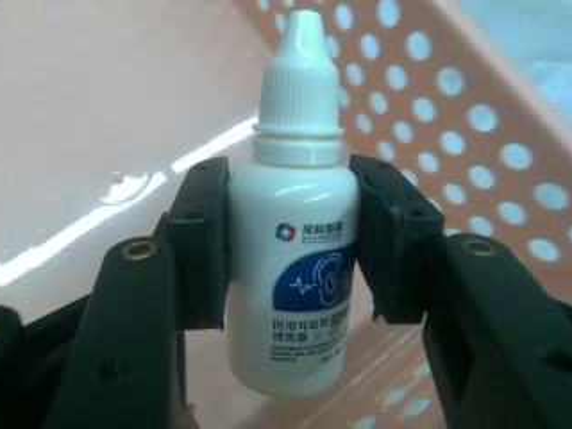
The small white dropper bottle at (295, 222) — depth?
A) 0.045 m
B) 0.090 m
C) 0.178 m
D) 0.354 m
B) 0.090 m
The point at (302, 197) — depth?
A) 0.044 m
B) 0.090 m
B) 0.090 m
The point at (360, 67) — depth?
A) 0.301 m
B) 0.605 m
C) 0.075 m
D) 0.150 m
D) 0.150 m
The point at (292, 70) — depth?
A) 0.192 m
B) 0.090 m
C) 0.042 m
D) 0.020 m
B) 0.090 m
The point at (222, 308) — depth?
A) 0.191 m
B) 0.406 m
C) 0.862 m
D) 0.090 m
D) 0.090 m
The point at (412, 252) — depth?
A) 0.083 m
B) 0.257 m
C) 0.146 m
A) 0.083 m
